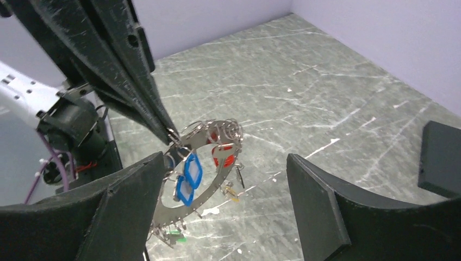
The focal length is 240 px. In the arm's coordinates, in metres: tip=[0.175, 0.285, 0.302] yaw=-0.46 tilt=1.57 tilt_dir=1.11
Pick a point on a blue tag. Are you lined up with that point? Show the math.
Blue tag: pixel (192, 166)
Spot straight below the gripper: (241, 259)
Gap right in the image ~ -0.033 m
Gap up in the image ~ 0.024 m
Image right, in the arm's axes = (cos(yaw), sin(yaw)) = (cos(-0.46), sin(-0.46)) = (0.896, -0.444)
Image up, in the arm's axes = (-sin(yaw), cos(yaw)) = (0.444, 0.896)
Move = gap right * image right + gap up * image up = -0.033 * (0.896, -0.444) + 0.024 * (0.444, 0.896) = (-0.019, 0.036) m
Goal = tip + move = (0.175, 0.285) + (-0.019, 0.036) = (0.156, 0.321) m
Distance to move = sqrt((-0.019)**2 + 0.036**2) = 0.041 m
Lined up (within 0.02 m)? 0.041 >= 0.02, so no
